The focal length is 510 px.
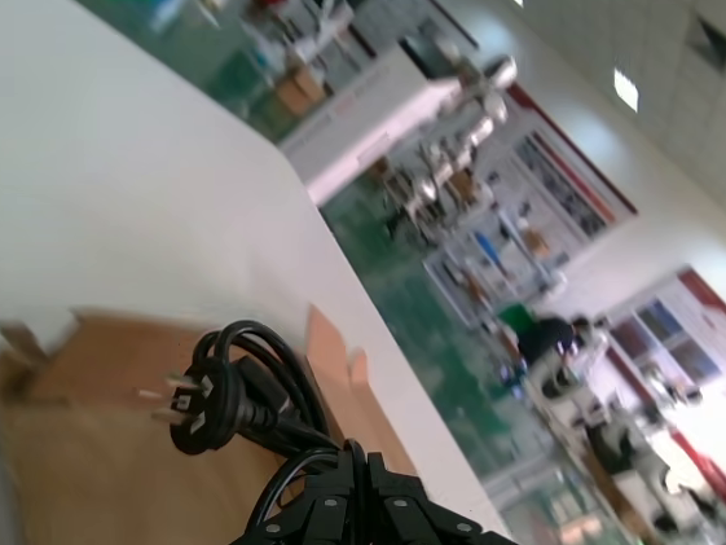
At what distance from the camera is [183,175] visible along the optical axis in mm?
520

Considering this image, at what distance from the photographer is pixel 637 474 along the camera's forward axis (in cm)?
153.9

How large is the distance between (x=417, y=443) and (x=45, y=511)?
1.475 ft

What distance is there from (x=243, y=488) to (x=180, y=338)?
0.335ft

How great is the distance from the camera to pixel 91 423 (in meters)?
0.23

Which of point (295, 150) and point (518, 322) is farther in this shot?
point (518, 322)

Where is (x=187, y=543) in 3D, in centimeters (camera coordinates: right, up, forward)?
(-8.4, -12.9, 23.4)

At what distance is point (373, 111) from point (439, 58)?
1.382 ft

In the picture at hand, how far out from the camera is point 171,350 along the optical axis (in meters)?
0.26

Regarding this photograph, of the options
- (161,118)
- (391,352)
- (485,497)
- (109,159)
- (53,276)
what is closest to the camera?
(53,276)

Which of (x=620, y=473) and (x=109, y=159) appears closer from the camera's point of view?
(x=109, y=159)

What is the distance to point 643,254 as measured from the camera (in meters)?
5.60

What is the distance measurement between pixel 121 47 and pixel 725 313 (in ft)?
20.17

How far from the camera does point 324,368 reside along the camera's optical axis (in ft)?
1.30

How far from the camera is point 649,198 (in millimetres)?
5697

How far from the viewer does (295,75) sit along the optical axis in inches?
214.14

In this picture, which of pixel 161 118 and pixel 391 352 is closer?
pixel 161 118

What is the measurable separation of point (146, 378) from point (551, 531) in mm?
4424

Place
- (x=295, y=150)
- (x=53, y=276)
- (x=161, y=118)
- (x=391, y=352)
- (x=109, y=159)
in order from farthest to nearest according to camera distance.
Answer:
(x=295, y=150) → (x=391, y=352) → (x=161, y=118) → (x=109, y=159) → (x=53, y=276)

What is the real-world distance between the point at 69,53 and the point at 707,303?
619.4cm

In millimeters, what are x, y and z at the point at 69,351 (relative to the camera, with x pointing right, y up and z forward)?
(-126, -34, 211)

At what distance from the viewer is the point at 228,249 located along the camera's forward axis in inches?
19.67

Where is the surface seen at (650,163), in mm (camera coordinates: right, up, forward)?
(3210, 1214, 5758)
